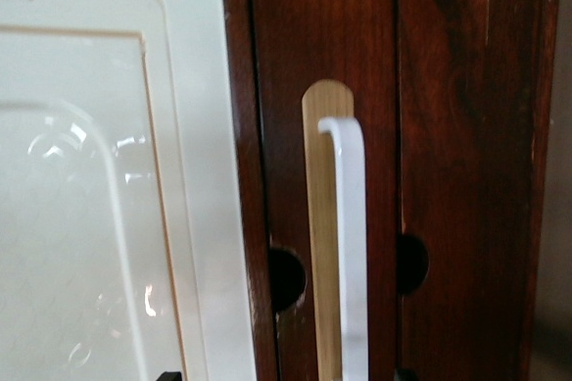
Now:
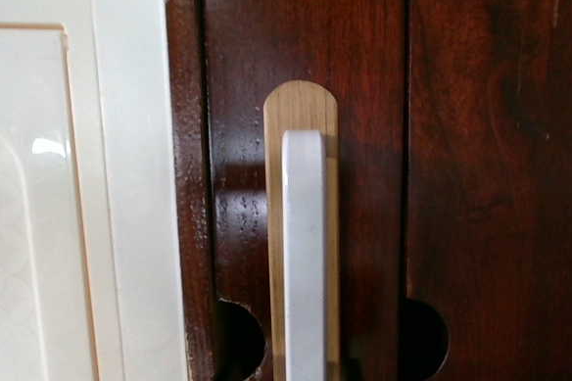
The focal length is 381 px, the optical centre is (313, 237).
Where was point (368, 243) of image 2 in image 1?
[376, 196]
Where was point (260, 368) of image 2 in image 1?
[303, 295]
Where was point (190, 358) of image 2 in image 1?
[252, 294]
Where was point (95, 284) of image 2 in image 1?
[172, 243]
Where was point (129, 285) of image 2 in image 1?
[201, 242]
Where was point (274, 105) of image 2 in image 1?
[311, 98]
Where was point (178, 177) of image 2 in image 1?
[239, 155]
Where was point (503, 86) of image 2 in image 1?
[458, 85]
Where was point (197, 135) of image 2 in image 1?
[253, 122]
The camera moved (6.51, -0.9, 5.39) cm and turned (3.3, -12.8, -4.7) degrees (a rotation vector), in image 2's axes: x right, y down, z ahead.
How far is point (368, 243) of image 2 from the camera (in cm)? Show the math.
In image 1: (376, 196)
Lens distortion: small
With the camera's turn undone = (376, 196) rotated by (-3.3, 12.8, 4.7) degrees = (470, 225)
Disparity in x = 470 - 368 = 102 px
Pixels from centre = 470 - 313 = 157 px
Depth = (focal length * move right - pixels from centre * move ahead) / disparity = (381 * 6.51 - 157 * 5.39) / 102 = (2480.31 - 846.23) / 102 = 1634.08 / 102 = 16.0 cm
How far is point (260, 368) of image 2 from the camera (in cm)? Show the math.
In image 1: (303, 295)
Lens distortion: small
With the camera's turn undone = (303, 295) rotated by (-3.3, 12.8, 4.7) degrees = (384, 322)
Disparity in x = 384 - 260 = 124 px
Pixels from centre = 384 - 313 = 71 px
Depth = (focal length * move right - pixels from centre * move ahead) / disparity = (381 * 6.51 - 71 * 5.39) / 124 = (2480.31 - 382.69) / 124 = 2097.62 / 124 = 16.9 cm
